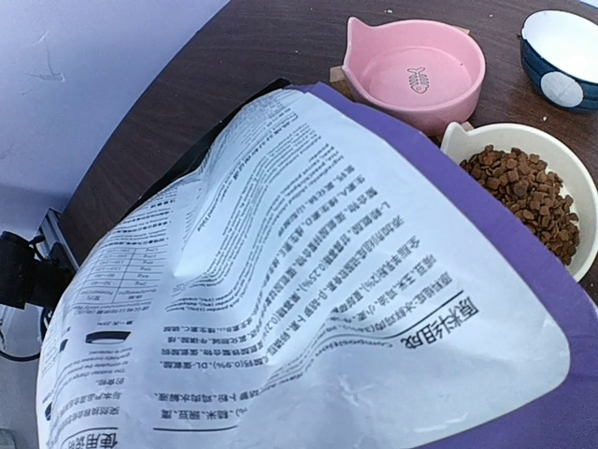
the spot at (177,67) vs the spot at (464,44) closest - The spot at (464,44)
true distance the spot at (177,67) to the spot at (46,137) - 26.5 cm
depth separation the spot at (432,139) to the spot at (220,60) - 18.2 cm
